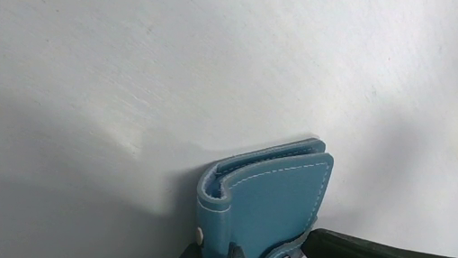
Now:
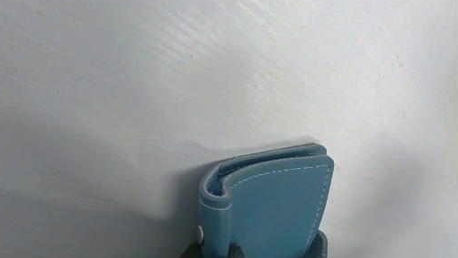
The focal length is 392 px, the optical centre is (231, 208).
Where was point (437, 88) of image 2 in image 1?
out of view
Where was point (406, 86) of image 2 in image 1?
[446, 15]
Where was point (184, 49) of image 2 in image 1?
out of view
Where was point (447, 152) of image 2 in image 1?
out of view
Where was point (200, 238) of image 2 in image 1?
on the gripper
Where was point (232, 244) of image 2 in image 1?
on the gripper
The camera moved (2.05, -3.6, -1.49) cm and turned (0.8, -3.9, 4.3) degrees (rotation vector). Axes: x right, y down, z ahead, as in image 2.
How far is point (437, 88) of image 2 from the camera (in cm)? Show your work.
In image 1: out of view, so can't triangulate
Estimated depth ≈ 21.3 cm
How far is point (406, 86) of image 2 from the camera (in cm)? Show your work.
In image 1: (446, 15)
Lens distortion: small
Corrected for the turn = (446, 15) rotated by (-0.8, 3.9, -4.3) degrees = (465, -3)
Parallax in y = -3 - 86 = -89 px
Pixels from centre = -3 - 208 = -211 px
Depth = (focal length × move down - pixels from centre × move ahead) / parallax = (392 × (-3.6) - (-211) × (-1.49)) / (-89) = (-1411.2 - 314.39) / (-89) = -1725.59 / (-89) = 19.4 cm
